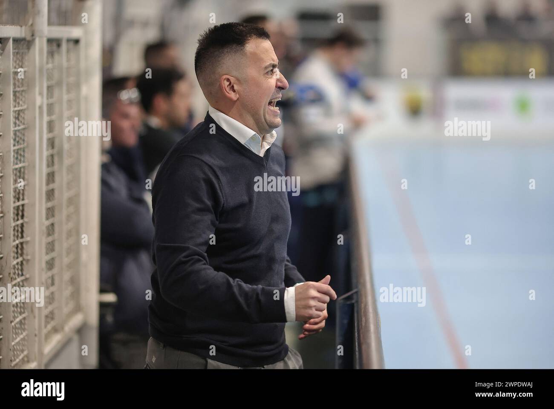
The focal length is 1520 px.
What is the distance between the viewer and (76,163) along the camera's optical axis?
8.26 meters

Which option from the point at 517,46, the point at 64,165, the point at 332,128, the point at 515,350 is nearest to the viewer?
the point at 64,165

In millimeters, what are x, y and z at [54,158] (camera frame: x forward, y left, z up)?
(7613, 1111, 231)

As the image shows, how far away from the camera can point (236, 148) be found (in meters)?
4.36

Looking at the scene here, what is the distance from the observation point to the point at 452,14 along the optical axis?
145 ft

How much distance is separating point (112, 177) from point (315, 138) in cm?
525

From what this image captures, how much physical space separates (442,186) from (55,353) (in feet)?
63.8

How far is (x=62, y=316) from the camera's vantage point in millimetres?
7738

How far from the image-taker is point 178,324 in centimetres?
445

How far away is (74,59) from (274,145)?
3.56 meters

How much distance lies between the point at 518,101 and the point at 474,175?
8588mm

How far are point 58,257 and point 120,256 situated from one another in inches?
60.9

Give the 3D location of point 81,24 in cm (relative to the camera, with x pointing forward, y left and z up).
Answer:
(830, 107, 98)

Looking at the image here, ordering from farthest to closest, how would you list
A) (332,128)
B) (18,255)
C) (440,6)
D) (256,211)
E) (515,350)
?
(440,6)
(332,128)
(515,350)
(18,255)
(256,211)

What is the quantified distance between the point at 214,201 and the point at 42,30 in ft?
8.34

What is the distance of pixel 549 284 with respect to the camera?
1554cm

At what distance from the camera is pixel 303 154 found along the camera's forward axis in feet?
47.8

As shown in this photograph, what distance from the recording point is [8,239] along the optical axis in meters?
5.89

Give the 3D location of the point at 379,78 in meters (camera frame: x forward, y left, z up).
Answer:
(37.50, -2.53, 3.10)

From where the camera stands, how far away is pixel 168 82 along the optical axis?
35.9 ft

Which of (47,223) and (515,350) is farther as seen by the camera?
(515,350)

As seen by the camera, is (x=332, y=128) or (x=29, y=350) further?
(x=332, y=128)

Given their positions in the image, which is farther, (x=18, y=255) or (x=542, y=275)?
(x=542, y=275)
